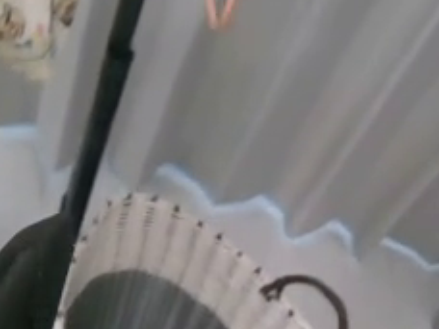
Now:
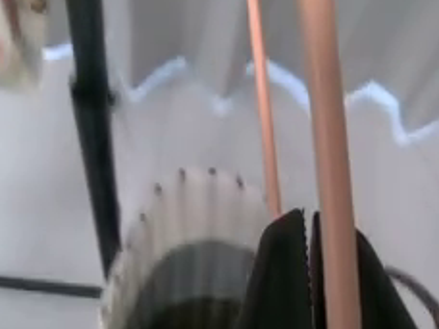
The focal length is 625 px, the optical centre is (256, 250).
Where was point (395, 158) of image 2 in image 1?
[281, 257]
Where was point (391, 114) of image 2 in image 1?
[277, 222]
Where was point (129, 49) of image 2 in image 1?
[61, 133]
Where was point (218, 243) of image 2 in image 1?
[145, 275]
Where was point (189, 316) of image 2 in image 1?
out of view
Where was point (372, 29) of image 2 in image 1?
[268, 144]
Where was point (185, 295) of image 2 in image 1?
out of view
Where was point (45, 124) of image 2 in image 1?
out of view
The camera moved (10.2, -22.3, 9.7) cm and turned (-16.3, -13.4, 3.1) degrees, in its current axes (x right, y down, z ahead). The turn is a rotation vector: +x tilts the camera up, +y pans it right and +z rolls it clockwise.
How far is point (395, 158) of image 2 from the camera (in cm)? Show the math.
In image 1: (281, 257)
Lens distortion: small
With the camera's turn undone = (281, 257) rotated by (16.3, 13.4, -3.1) degrees = (432, 65)
Shift in y = 65 − 158 = -93 px
Pixels from centre = 65 − 250 = -185 px
Depth = (focal length × move down − pixels from centre × move ahead) / shift = (625 × (-22.3) − (-185) × 9.7) / (-93) = (-13937.5 − (-1794.5)) / (-93) = -12143 / (-93) = 130.6 cm
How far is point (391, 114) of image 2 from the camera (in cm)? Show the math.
In image 1: (277, 222)
Lens distortion: small
With the camera's turn undone = (277, 222) rotated by (16.3, 13.4, -3.1) degrees = (427, 26)
Shift in y = 26 − 114 = -88 px
Pixels from centre = 26 − 250 = -224 px
Depth = (focal length × move down − pixels from centre × move ahead) / shift = (625 × (-22.3) − (-224) × 9.7) / (-88) = (-13937.5 − (-2172.8)) / (-88) = -11764.7 / (-88) = 133.7 cm
